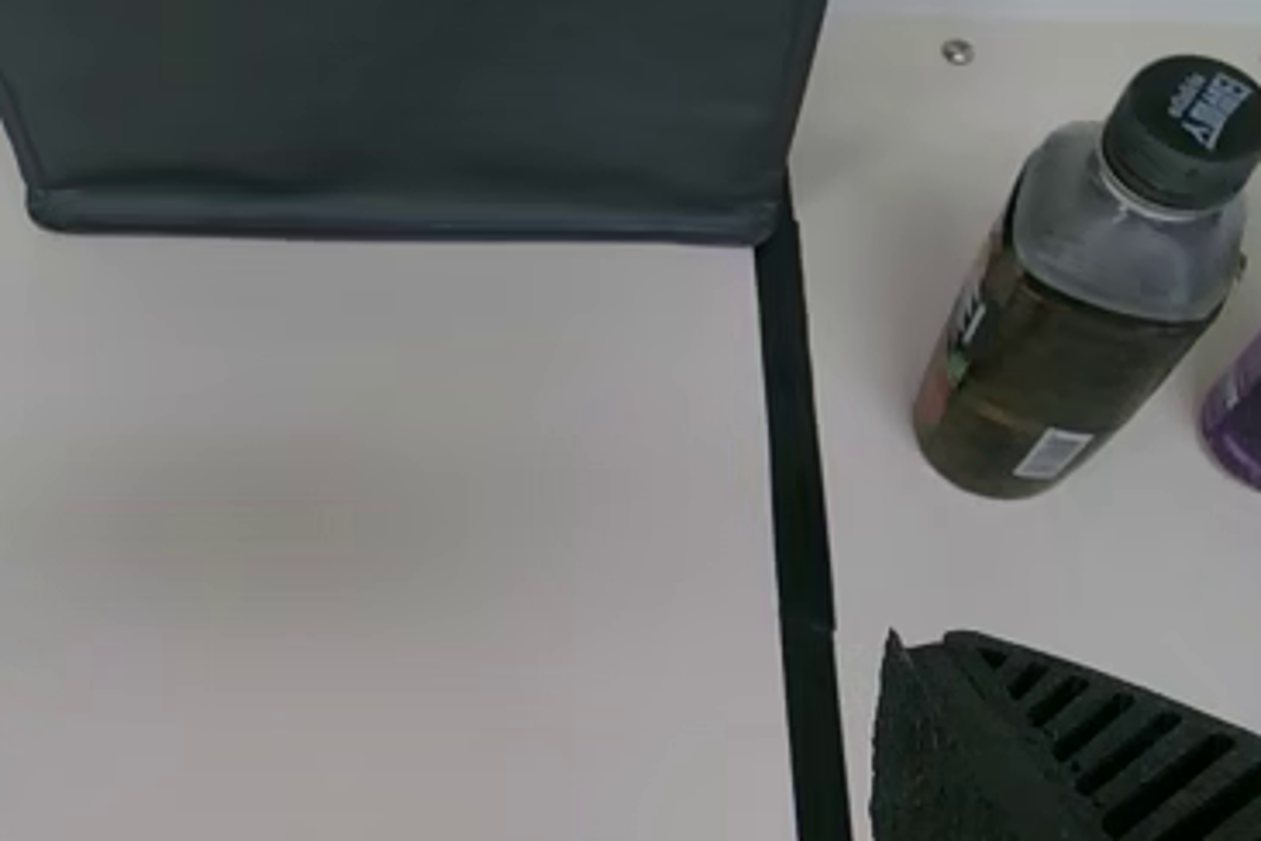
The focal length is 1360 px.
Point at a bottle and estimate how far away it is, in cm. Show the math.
Location: (1107, 263)
Edges: (998, 227), (1201, 329)
Span in pixels = √((1201 − 998)² + (329 − 227)²) = 227 px
Real span ≈ 6.5 cm
Depth = focal length × real span ÷ span in pixels = 1360 × 6.5 ÷ 227 = 38.9 cm
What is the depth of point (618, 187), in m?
0.520
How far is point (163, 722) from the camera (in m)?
0.458
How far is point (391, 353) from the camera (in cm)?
51.9
